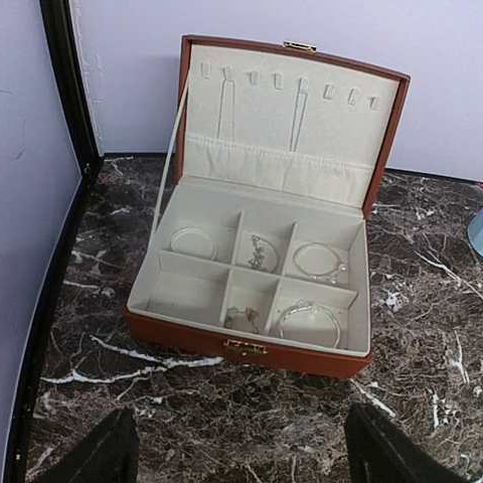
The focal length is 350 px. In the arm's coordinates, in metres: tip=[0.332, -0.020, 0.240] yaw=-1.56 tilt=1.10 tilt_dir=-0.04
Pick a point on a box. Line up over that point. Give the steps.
Box: pixel (254, 274)
Going straight down, the gripper lands at: (219, 462)
Gap right in the image: about 0.032 m
Gap up in the image: about 0.185 m
Image right, in the arm's axes = (cos(yaw), sin(yaw)) = (cos(-1.56), sin(-1.56)) = (0.011, -1.000)
Image up, in the arm's axes = (-sin(yaw), cos(yaw)) = (1.000, 0.011)
Move = gap right * image right + gap up * image up = 0.032 * (0.011, -1.000) + 0.185 * (1.000, 0.011) = (0.185, -0.030) m
Target = tip + move = (0.332, -0.020) + (0.185, -0.030) = (0.517, -0.050) m
Length of the move = sqrt(0.185^2 + (-0.030)^2) = 0.187 m
Already lined up (within 0.02 m)? 0.187 >= 0.02, so no
